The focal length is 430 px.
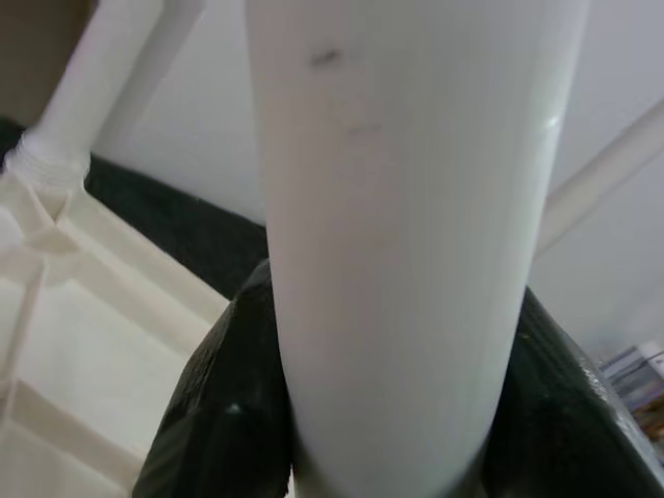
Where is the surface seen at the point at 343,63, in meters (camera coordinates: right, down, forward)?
(0.001, -0.021, 0.048)

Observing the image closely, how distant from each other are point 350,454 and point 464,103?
4.7 cm

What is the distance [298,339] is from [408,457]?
0.022m

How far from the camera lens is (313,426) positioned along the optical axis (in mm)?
58

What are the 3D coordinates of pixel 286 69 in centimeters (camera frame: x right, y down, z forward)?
(-0.6, -2.3, 5.3)

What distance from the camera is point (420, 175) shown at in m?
0.051

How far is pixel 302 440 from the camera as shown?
6.1 centimetres

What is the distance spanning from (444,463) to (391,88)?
0.049 m

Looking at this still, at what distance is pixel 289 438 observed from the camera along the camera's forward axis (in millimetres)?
62

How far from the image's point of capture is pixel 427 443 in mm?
55

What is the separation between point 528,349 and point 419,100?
0.037 metres

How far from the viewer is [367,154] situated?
0.051 metres

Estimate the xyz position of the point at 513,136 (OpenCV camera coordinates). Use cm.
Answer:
(2.2, -1.4, 5.1)

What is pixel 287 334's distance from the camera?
0.189ft

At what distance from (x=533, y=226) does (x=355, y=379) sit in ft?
0.107

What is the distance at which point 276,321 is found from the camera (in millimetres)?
65

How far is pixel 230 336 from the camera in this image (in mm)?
62
